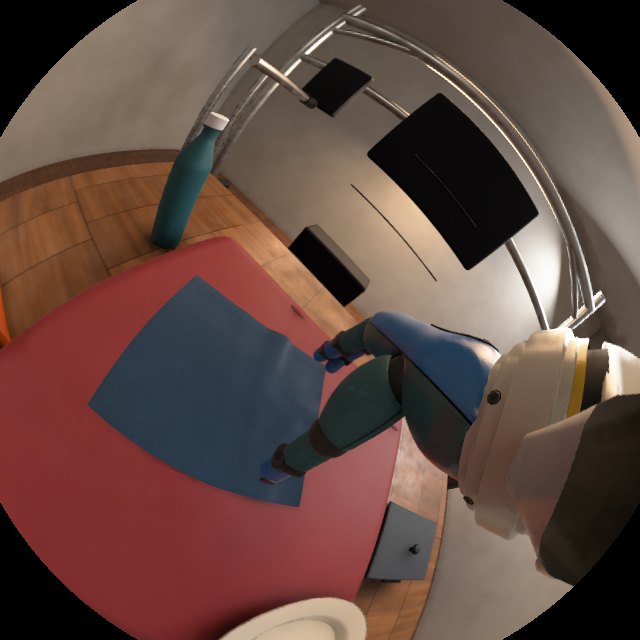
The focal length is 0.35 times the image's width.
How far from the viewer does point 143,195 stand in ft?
0.968

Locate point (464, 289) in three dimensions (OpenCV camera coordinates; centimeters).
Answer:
(138.9, -29.3, 181.0)

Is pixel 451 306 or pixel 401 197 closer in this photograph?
pixel 401 197

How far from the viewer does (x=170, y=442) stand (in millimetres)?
124

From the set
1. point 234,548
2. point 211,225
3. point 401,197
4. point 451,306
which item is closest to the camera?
point 234,548

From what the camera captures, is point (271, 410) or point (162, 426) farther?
point (271, 410)

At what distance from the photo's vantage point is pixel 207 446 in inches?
5.60

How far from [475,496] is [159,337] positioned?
0.224 meters

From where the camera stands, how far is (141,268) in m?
0.178

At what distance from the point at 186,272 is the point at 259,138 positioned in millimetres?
2468

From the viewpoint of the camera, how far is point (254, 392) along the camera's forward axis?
0.199m

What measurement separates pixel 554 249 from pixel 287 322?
8.466 feet

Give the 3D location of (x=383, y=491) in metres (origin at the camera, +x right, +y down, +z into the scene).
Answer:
(0.084, 0.227, 0.225)

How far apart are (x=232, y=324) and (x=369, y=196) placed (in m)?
1.961

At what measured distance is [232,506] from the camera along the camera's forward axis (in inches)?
4.87

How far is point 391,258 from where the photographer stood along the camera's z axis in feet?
6.422

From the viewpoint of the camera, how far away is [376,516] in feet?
0.636

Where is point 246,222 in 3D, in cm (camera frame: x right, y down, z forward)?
(-17.6, -23.4, 47.7)

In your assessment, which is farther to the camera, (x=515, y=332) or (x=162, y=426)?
(x=515, y=332)

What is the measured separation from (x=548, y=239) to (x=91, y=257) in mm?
2773

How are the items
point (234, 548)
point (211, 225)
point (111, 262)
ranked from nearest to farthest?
1. point (234, 548)
2. point (111, 262)
3. point (211, 225)

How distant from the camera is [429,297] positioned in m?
1.990

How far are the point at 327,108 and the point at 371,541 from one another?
1.034 metres
